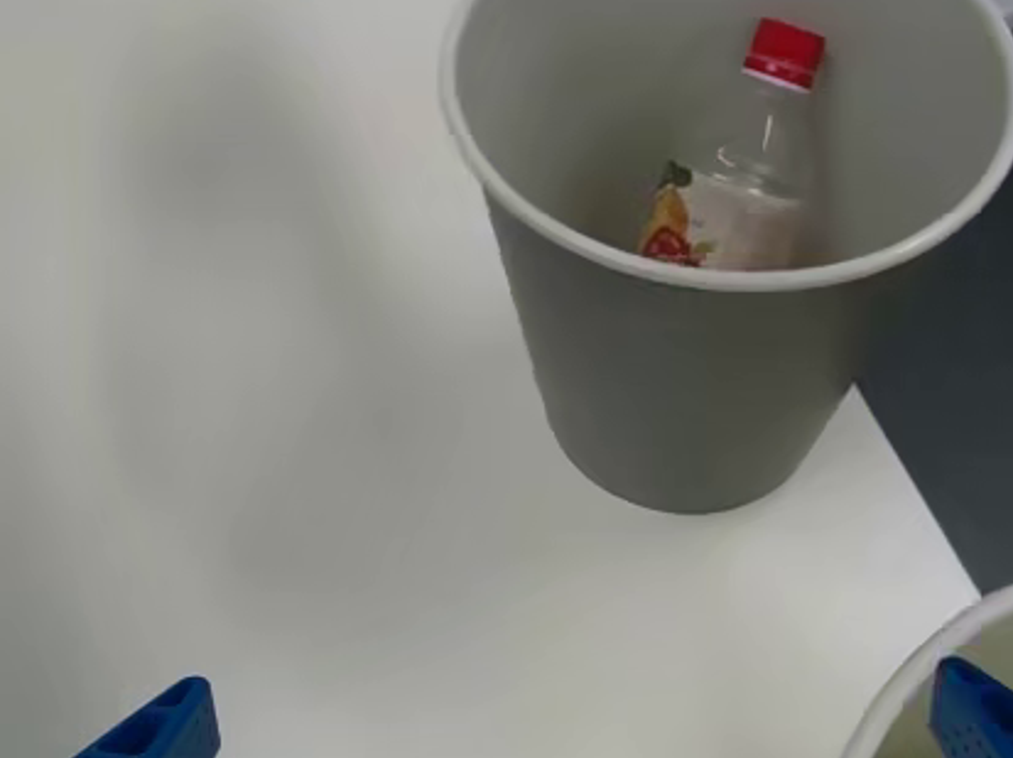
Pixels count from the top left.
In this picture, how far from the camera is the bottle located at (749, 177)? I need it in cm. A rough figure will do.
From the lens, the bottle located at (749, 177) is about 43 cm away.
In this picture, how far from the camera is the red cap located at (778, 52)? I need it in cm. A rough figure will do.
From the lens, the red cap located at (778, 52) is about 42 cm away.
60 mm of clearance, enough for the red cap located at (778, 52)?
yes
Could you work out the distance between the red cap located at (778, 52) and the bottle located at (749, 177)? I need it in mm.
The red cap located at (778, 52) and the bottle located at (749, 177) sit about 54 mm from each other.
